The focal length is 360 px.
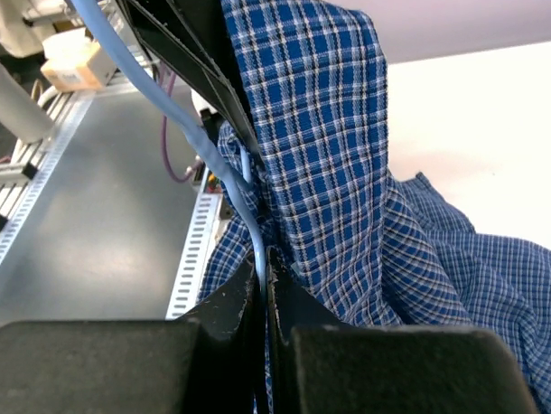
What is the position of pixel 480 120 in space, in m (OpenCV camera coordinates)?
(0.308, -0.129, 0.528)

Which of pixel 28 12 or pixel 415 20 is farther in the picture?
pixel 28 12

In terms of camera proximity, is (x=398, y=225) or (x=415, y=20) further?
(x=415, y=20)

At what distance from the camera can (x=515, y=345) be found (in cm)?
31.0

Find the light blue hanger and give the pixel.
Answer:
[228,182]

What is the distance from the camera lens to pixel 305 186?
0.335 ft

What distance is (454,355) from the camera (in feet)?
0.11

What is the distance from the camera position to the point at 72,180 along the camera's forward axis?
66.6 cm

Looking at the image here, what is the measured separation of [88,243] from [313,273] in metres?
0.56

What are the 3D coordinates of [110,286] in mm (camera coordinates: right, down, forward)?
(-241, 117, 512)

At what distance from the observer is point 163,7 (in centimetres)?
11.7

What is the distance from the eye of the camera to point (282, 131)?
9.7 cm

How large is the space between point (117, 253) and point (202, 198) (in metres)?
0.16

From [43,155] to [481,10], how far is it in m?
0.89

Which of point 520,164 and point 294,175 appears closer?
point 294,175

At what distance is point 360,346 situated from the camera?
0.109 ft

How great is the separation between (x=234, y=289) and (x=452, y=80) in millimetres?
622

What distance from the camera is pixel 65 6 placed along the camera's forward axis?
1.04 metres
